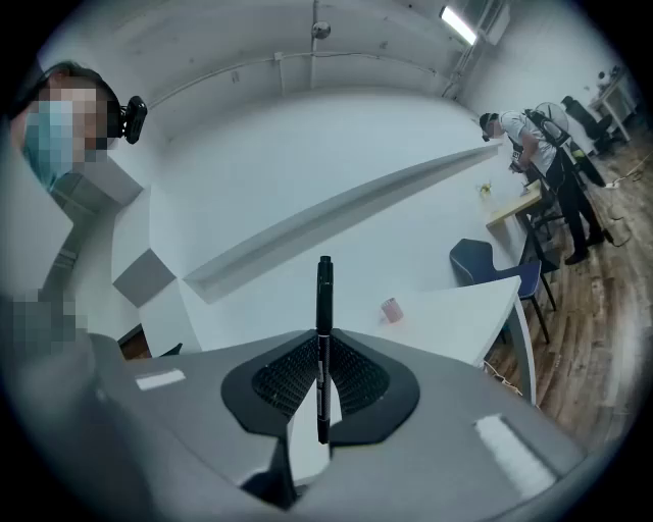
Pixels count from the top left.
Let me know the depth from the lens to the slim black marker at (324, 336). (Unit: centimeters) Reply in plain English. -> The camera sees the slim black marker at (324, 336) at a depth of 10.4cm.
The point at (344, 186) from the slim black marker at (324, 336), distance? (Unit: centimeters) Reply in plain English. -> Measured in 3D, the distance from the point at (344, 186) to the slim black marker at (324, 336) is 87.7cm.
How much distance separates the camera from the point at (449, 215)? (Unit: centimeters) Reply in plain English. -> Looking through the camera, the point at (449, 215) is about 106.6cm away.
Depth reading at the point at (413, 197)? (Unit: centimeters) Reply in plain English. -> Measured from the camera, the point at (413, 197) is 108.2cm away.
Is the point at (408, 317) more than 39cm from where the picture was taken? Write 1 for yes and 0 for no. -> 1
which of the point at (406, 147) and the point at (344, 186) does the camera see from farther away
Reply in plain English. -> Between the point at (406, 147) and the point at (344, 186), the more distant from the lens is the point at (406, 147).
